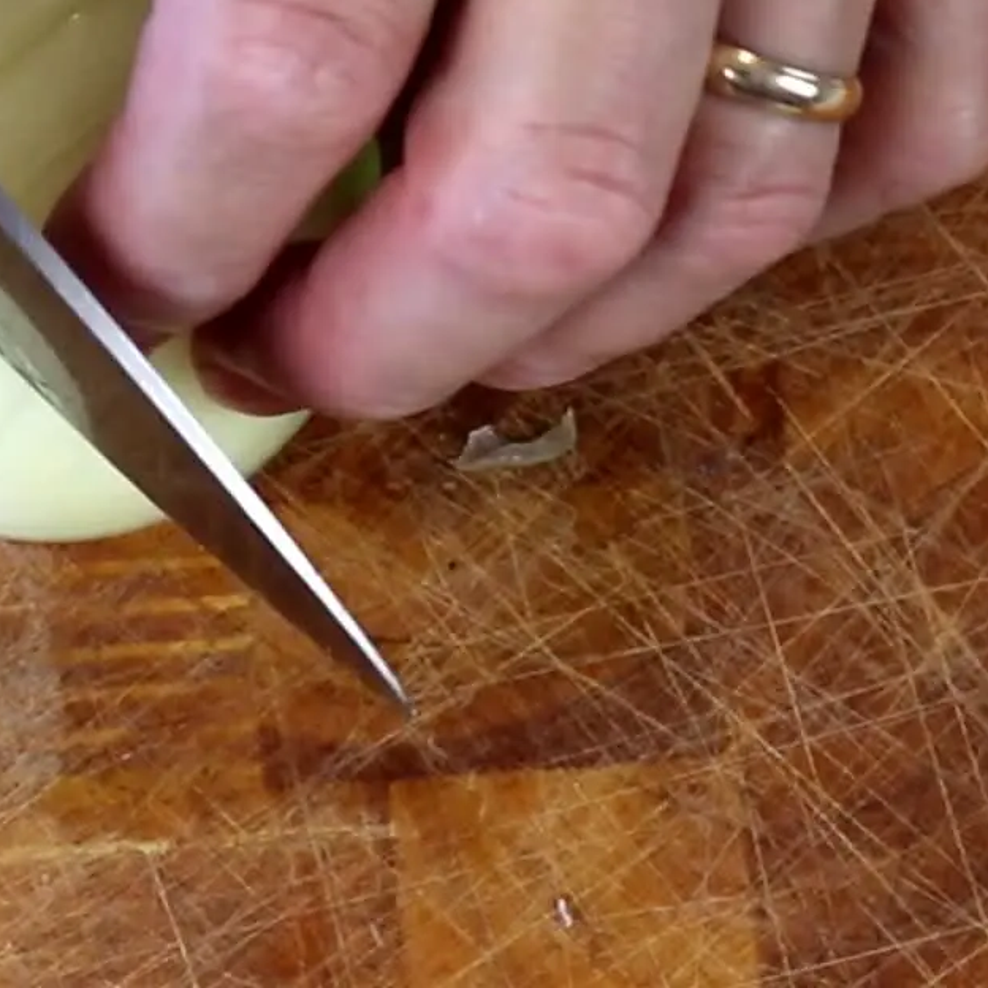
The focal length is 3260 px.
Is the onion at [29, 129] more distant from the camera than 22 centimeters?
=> yes
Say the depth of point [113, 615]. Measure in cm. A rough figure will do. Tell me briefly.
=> Estimated at 46 centimeters.
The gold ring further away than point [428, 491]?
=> no
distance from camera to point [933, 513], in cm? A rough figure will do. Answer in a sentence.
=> It's about 47 centimeters away.
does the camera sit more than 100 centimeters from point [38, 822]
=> no
